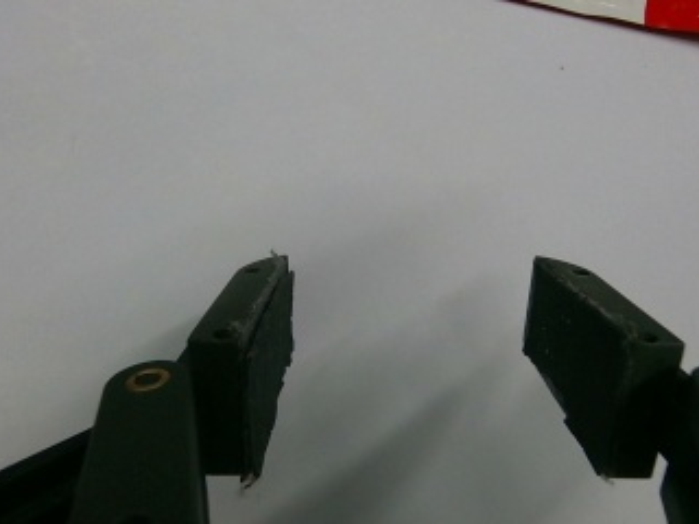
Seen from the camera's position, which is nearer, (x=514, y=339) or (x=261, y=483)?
(x=261, y=483)

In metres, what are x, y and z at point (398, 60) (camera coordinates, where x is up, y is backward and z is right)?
(0.081, -0.190, 0.020)

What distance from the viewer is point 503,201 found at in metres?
0.156

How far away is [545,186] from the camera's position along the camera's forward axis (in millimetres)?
161

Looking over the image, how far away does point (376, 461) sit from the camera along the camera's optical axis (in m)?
0.114

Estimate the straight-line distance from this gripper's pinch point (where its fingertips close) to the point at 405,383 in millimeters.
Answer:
27

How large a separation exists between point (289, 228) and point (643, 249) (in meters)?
0.114

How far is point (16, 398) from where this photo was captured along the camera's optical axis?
117 millimetres

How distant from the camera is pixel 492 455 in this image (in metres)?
0.116

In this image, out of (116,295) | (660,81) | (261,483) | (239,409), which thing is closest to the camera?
(239,409)

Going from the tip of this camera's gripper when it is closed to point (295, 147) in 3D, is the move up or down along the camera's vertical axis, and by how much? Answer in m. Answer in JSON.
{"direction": "up", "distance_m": 0.047}

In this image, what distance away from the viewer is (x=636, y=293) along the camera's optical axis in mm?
142

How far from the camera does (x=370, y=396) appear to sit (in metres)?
0.122

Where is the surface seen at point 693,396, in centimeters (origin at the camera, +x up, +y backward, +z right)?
(-1.9, -6.3, 4.8)

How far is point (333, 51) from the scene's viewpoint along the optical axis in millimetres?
190

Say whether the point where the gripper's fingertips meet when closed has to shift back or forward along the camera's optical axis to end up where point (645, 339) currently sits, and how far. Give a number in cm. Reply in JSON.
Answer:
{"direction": "back", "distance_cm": 4.4}

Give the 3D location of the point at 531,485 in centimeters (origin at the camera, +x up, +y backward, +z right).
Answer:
(-5.4, -11.2, 4.4)

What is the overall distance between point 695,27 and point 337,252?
0.202 m

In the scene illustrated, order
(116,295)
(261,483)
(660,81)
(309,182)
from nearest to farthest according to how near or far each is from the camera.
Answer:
(261,483)
(116,295)
(309,182)
(660,81)

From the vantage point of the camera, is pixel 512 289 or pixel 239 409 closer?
pixel 239 409

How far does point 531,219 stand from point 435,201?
0.032m

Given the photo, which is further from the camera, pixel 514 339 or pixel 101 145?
pixel 101 145

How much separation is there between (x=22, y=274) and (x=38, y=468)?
91 mm

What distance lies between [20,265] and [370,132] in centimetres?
11.4

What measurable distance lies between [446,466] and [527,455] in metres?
0.021

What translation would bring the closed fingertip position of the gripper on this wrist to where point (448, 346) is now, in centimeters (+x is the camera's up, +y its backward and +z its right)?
(-1.6, -1.7, 1.3)

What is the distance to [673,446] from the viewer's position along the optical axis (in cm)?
6.6
